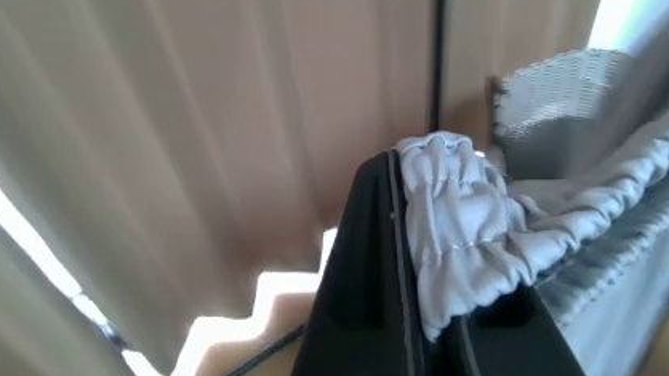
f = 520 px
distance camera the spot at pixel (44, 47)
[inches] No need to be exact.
25
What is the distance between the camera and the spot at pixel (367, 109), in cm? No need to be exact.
101
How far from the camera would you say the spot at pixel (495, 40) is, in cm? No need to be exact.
112
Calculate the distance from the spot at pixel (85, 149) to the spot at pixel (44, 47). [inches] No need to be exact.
6
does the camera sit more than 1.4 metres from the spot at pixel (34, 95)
nope
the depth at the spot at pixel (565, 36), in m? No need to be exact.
1.30
